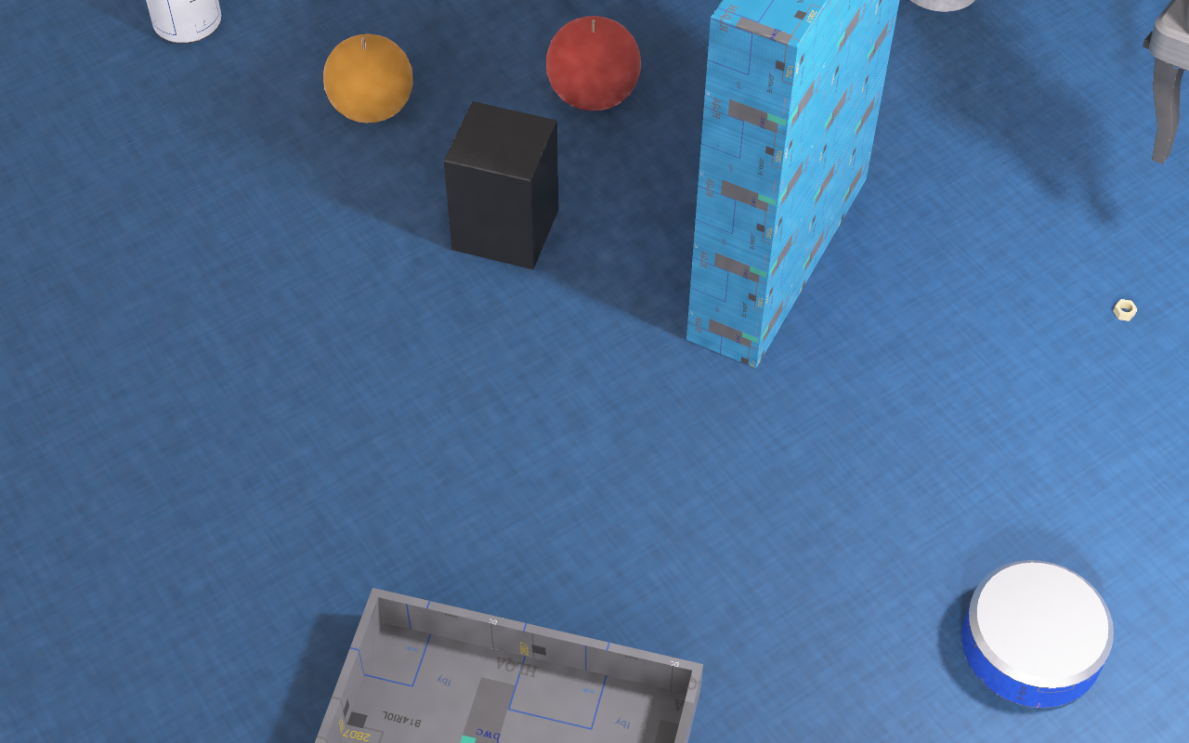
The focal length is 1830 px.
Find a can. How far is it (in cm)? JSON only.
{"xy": [1037, 633], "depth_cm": 107.6}
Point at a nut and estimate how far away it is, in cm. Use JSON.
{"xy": [1126, 306], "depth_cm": 126.0}
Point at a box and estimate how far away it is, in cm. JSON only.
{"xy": [779, 156], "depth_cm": 106.2}
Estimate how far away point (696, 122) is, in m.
1.364
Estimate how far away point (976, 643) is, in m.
1.076
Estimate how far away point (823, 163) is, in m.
1.171
